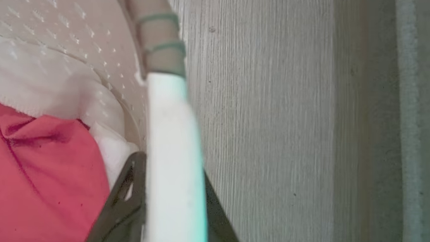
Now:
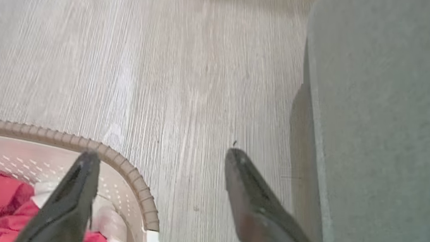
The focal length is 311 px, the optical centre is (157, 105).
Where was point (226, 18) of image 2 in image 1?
out of view
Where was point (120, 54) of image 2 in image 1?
out of view
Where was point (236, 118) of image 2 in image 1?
out of view
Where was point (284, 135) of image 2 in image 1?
out of view
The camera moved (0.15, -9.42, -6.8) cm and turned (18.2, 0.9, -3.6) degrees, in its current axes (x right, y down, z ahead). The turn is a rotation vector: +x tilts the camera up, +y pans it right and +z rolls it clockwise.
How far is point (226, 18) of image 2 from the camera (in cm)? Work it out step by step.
Match in image 1: out of view, so can't triangulate
Depth ≈ 49.2 cm
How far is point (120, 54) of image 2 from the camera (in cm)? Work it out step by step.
Match in image 1: out of view, so can't triangulate
Depth ≈ 46.9 cm
